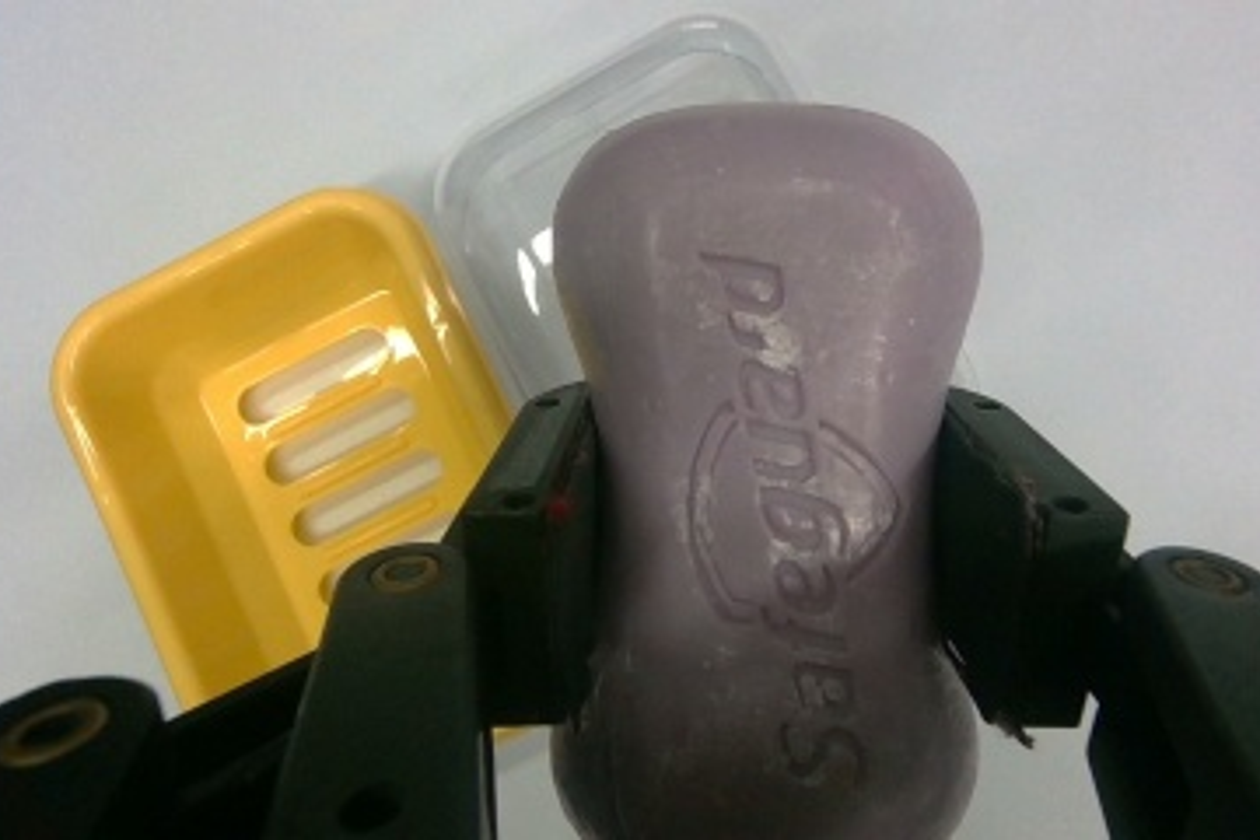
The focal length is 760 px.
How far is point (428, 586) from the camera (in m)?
0.068
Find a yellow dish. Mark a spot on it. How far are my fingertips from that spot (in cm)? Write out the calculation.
Where the fingertips would meet: at (758, 463), depth ≈ 11.2 cm
Yellow dish: at (285, 414), depth ≈ 19.5 cm
Forward = object depth - fingertip depth = 19.5 - 11.2 = 8.3 cm
Right of the fingertips ≈ -11.4 cm
Down from the fingertips ≈ -0.8 cm
Straight-line distance = sqrt(forward^2 + right^2 + down^2) = sqrt(8.3^2 + (-11.4)^2 + (-0.8)^2) = 14.1 cm
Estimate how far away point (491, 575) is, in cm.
7.1
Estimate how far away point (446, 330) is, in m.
0.167
